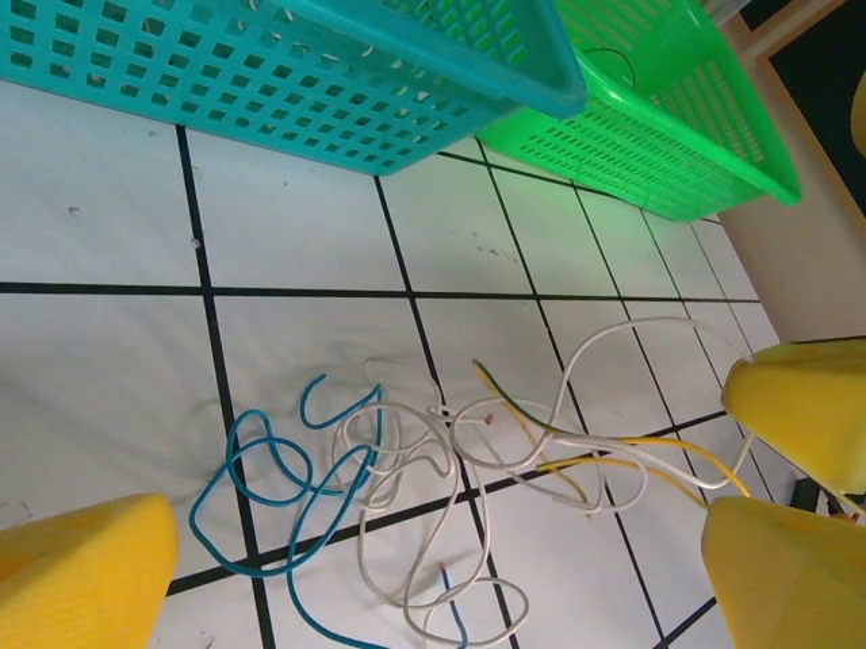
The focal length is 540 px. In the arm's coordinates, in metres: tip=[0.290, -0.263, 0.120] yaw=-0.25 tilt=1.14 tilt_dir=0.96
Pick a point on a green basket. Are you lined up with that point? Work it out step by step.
Green basket: pixel (674, 135)
Spot straight below the gripper: (225, 581)
Offset right in the picture ~ 0.190 m
Offset up in the picture ~ 0.254 m
Picture right, in the arm's axes = (cos(yaw), sin(yaw)) = (cos(-0.25), sin(-0.25)) = (0.969, -0.247)
Picture up, in the arm's axes = (-sin(yaw), cos(yaw)) = (0.247, 0.969)
Move = offset right * picture right + offset up * picture up = 0.190 * (0.969, -0.247) + 0.254 * (0.247, 0.969) = (0.247, 0.199) m
Target = tip + move = (0.290, -0.263) + (0.247, 0.199) = (0.537, -0.064) m
Length of the move = sqrt(0.247**2 + 0.199**2) = 0.317 m
Lined up (within 0.02 m)? 0.317 >= 0.02, so no
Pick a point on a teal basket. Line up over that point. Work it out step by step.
Teal basket: pixel (366, 87)
Spot straight below the gripper: (225, 581)
Offset right in the picture ~ -0.005 m (measured in the arm's xy plane; from this camera angle, the point appears right of the landing spot)
Offset up in the picture ~ 0.165 m
Picture right, in the arm's axes = (cos(yaw), sin(yaw)) = (cos(-0.25), sin(-0.25)) = (0.969, -0.247)
Picture up, in the arm's axes = (-sin(yaw), cos(yaw)) = (0.247, 0.969)
Move = offset right * picture right + offset up * picture up = -0.005 * (0.969, -0.247) + 0.165 * (0.247, 0.969) = (0.036, 0.161) m
Target = tip + move = (0.290, -0.263) + (0.036, 0.161) = (0.326, -0.102) m
Length of the move = sqrt(0.036**2 + 0.161**2) = 0.165 m
Lined up before moving (within 0.02 m)? 0.165 >= 0.02, so no
